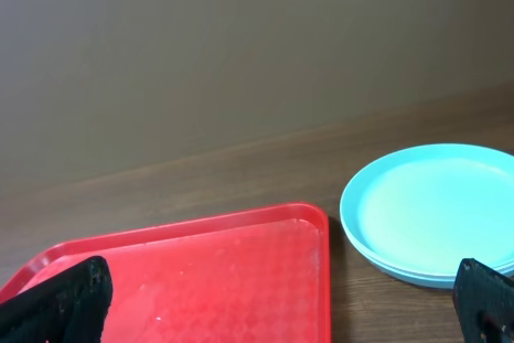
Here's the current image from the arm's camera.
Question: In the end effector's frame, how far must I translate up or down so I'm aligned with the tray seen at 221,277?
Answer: Down by 21.1 cm.

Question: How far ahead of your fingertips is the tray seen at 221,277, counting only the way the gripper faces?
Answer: 20.9 cm.

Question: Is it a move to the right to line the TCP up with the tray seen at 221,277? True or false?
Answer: False.

